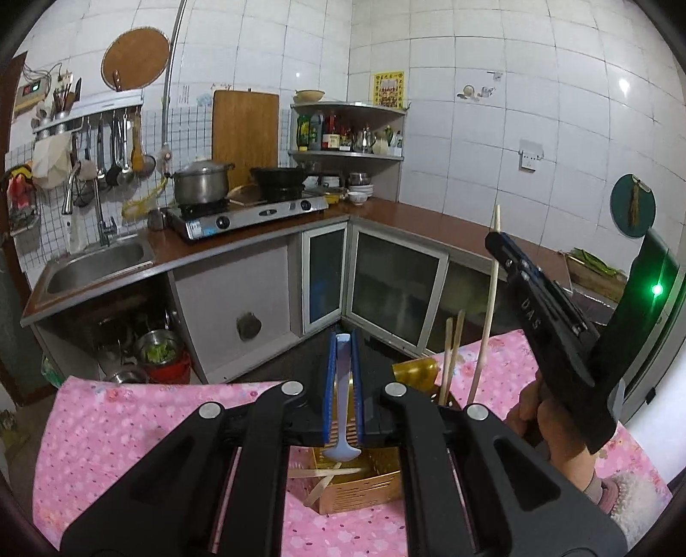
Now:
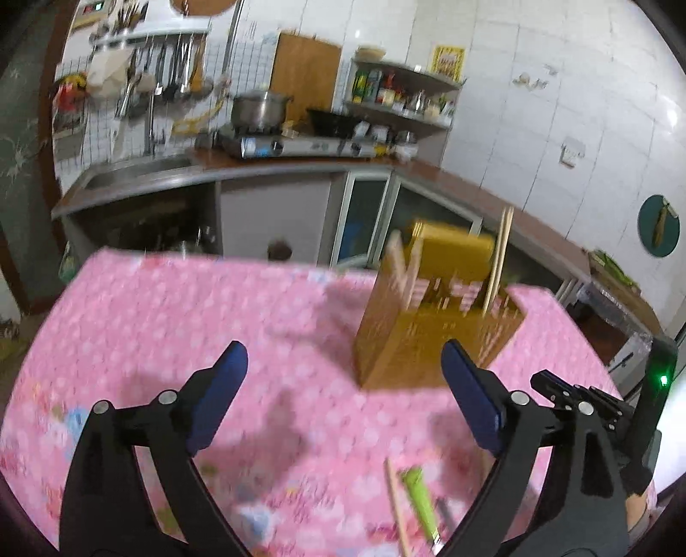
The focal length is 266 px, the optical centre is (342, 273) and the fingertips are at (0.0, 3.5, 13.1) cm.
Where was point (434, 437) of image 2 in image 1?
[398, 546]
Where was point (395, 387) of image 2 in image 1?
[354, 508]
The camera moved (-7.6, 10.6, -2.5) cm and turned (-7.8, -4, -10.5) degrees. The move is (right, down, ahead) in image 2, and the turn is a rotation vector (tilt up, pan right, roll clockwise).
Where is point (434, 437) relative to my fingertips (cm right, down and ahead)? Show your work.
In image 1: (398, 546)
Lens distortion: too large to triangulate
Estimated depth ≈ 23.1 cm
Right of the camera ≈ 9.8 cm
Down from the camera ≈ 17.5 cm
From the fingertips = (right, down, depth) − fingertips = (9.8, 17.5, 23.1) − (0.0, 3.5, 13.1) = (9.8, 14.0, 10.0) cm
Between the fingers? no
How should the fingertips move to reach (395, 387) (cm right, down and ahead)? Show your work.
In image 1: (354, 508)
Lens distortion: too large to triangulate
Estimated depth ≈ 26.9 cm
Right of the camera ≈ 5.9 cm
Down from the camera ≈ 12.6 cm
From the fingertips = (right, down, depth) − fingertips = (5.9, 12.6, 26.9) − (0.0, 3.5, 13.1) = (5.9, 9.1, 13.8) cm
Between the fingers? no
